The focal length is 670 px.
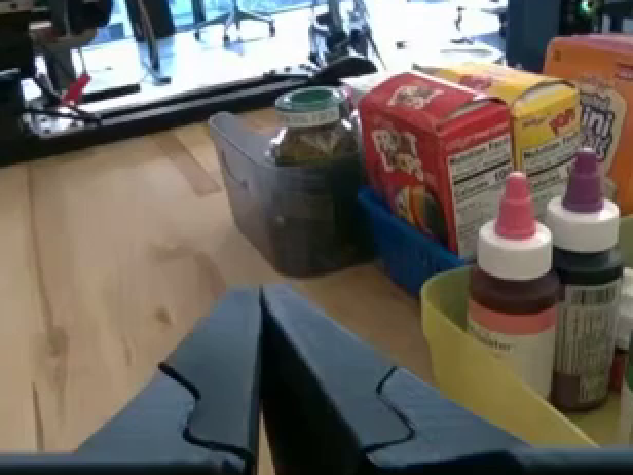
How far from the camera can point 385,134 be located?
0.366 metres

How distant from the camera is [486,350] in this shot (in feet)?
0.869

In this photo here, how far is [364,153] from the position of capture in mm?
401

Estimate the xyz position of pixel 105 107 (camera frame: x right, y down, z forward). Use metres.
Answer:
(-0.246, -0.152, 0.751)

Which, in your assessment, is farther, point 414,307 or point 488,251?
point 414,307

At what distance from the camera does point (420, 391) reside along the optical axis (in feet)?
0.239

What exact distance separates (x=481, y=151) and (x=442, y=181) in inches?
0.90

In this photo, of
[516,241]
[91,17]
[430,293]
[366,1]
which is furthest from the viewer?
[366,1]

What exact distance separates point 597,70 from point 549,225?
0.470ft

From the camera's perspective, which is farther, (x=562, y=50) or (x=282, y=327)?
(x=562, y=50)

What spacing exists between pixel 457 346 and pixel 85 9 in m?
0.443

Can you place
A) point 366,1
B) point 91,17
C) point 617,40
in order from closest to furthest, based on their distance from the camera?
point 617,40, point 91,17, point 366,1

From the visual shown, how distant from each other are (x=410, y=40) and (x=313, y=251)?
336.5cm

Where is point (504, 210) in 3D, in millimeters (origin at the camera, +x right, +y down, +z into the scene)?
(70, -11, 271)

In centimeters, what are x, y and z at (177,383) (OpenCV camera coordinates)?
(-1.5, 1.5, 7.0)

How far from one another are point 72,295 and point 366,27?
9.850 ft

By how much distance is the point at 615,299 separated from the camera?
299 millimetres

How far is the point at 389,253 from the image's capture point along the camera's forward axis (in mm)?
419

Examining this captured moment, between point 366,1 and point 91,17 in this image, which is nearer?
point 91,17

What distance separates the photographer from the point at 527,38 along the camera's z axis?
11.390 feet

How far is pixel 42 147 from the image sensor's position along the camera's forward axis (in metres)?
0.687

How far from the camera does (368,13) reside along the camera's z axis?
3.615 metres

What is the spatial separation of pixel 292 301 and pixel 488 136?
0.253 metres
